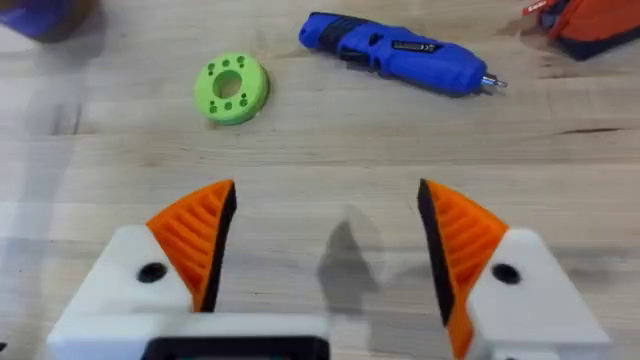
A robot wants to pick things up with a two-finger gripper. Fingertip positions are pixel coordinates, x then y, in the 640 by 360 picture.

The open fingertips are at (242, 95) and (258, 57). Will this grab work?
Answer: No

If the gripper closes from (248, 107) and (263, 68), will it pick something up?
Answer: No

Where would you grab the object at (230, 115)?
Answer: [[234, 91], [266, 61]]

